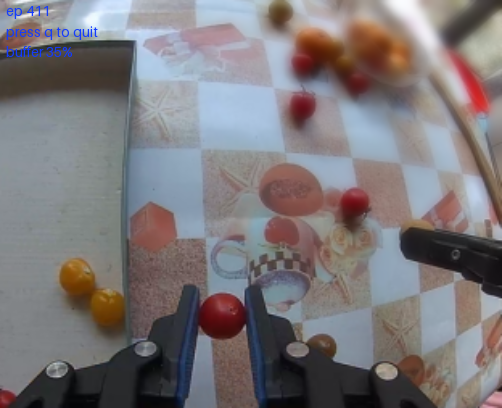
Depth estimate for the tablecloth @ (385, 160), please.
26.0 cm
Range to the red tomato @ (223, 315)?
10.6 cm
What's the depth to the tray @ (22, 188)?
15.4 cm
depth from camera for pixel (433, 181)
27.9 cm
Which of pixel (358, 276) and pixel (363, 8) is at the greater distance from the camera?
Pixel (363, 8)
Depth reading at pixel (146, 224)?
18.0 cm
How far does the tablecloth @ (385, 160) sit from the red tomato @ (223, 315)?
22.6 cm
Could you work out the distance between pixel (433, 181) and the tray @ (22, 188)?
38.1 cm
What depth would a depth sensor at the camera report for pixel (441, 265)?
12.8 cm
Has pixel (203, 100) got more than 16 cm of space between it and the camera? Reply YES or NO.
YES
